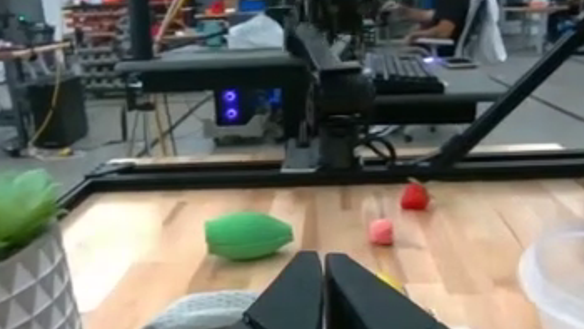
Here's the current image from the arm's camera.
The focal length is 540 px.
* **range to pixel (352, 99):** 72.5 centimetres
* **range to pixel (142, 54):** 114.0 centimetres
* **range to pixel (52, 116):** 360.7 centimetres
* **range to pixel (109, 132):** 380.3 centimetres
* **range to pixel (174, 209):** 70.7 centimetres
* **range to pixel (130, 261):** 57.1 centimetres
